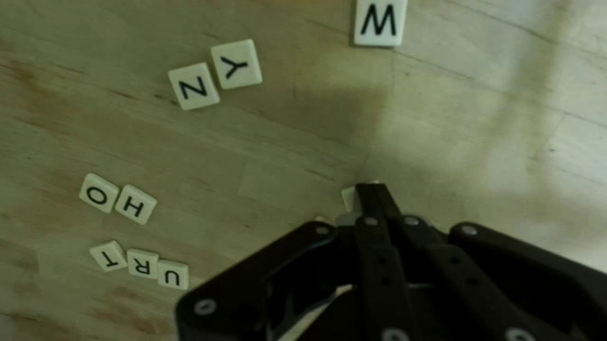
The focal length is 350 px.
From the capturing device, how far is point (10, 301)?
25.4 centimetres

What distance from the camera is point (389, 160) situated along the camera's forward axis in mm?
166

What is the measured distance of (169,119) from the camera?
17.1cm

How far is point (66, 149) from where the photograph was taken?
0.613 feet

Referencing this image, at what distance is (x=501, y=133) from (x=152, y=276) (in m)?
0.210

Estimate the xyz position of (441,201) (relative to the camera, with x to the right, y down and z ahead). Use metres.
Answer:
(0.067, 0.015, 0.173)

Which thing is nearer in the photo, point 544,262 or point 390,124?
point 544,262

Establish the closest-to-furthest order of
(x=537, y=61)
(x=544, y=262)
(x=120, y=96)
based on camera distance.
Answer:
(x=544, y=262), (x=537, y=61), (x=120, y=96)

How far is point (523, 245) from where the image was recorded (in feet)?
0.368

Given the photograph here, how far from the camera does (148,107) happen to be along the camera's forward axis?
170 millimetres

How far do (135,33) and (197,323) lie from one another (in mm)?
132

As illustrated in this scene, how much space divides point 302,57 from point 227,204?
0.089 metres

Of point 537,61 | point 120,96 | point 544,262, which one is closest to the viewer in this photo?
point 544,262

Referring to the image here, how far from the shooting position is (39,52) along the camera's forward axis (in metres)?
0.164

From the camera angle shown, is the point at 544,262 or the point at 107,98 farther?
the point at 107,98

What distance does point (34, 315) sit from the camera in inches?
10.15

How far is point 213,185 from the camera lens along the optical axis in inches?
7.30

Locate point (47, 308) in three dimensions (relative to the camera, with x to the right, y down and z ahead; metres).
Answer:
(-0.187, 0.099, 0.252)

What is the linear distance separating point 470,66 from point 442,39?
16 mm

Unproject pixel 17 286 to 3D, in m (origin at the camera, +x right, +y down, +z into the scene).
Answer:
(-0.203, 0.081, 0.245)

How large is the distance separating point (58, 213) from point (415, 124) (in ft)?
0.687

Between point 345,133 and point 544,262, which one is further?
point 345,133

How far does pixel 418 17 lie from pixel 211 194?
131mm
